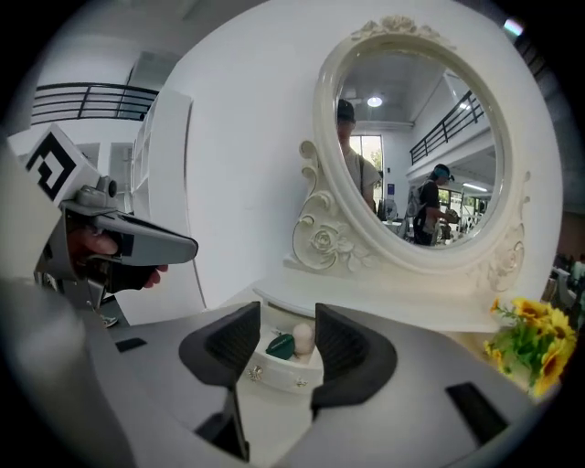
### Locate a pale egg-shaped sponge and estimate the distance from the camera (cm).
(x=303, y=338), 20.7 centimeters

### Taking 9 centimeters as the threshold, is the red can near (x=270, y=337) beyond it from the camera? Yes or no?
not found

